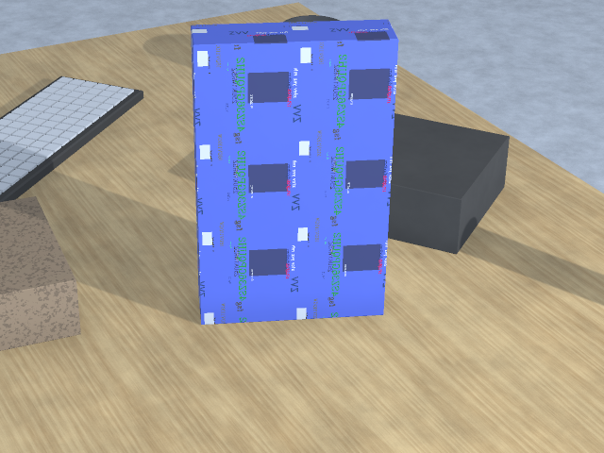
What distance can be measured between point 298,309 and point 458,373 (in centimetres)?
17.5

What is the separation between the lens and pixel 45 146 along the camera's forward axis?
158.5cm

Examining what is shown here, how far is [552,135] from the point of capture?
3503 millimetres

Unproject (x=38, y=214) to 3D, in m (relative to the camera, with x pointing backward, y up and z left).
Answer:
(-1.339, 0.012, 0.276)

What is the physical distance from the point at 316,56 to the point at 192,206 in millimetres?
392

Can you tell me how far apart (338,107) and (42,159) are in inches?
20.29

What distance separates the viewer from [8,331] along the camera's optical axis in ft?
4.019

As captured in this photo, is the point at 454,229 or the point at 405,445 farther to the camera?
the point at 454,229

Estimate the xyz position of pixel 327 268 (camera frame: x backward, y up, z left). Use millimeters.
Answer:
(-1261, -41, -25)

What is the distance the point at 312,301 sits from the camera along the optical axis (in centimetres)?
127.8

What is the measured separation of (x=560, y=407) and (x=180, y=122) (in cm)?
72.5

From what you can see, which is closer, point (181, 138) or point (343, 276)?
point (343, 276)

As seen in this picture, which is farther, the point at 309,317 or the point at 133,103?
the point at 133,103

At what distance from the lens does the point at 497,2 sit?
4439 millimetres

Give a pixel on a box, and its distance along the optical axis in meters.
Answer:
(293, 168), 1.202 meters

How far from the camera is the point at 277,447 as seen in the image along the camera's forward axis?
3.649ft

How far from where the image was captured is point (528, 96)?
373.1 centimetres

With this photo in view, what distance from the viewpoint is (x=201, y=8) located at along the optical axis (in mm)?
4338
